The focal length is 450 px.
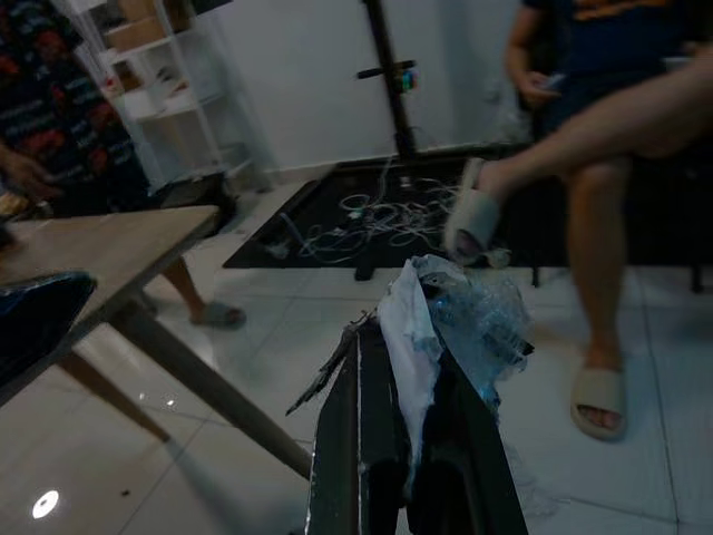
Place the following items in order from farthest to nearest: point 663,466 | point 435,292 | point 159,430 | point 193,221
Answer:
point 159,430 > point 663,466 > point 193,221 > point 435,292

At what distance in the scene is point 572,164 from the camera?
0.858 metres

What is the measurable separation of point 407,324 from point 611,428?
96.6 centimetres

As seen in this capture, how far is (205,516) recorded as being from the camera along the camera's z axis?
992 mm

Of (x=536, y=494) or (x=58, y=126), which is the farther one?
(x=58, y=126)

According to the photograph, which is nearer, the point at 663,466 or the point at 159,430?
the point at 663,466

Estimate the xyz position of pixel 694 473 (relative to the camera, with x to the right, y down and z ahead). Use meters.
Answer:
(0.595, 0.373, 0.798)

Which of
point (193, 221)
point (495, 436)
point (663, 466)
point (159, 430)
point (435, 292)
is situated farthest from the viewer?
point (159, 430)

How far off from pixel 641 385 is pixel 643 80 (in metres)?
0.643

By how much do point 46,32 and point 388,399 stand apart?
5.151ft

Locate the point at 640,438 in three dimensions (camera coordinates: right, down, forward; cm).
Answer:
(54.5, 34.0, 86.7)

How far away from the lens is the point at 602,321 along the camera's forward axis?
936 mm

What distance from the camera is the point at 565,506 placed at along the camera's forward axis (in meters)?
0.808

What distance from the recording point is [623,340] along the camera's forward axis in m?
1.063

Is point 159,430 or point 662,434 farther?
point 159,430

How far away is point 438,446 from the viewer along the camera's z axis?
0.068 m

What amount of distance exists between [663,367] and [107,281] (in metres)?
1.075

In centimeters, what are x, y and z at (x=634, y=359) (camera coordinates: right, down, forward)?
(62.4, 22.0, 101.3)

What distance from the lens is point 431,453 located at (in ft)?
0.223

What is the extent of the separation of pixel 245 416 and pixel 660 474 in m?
0.738

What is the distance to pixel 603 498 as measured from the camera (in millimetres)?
802

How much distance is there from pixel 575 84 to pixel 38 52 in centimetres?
137.7

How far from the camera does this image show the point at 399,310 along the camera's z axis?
0.090 m
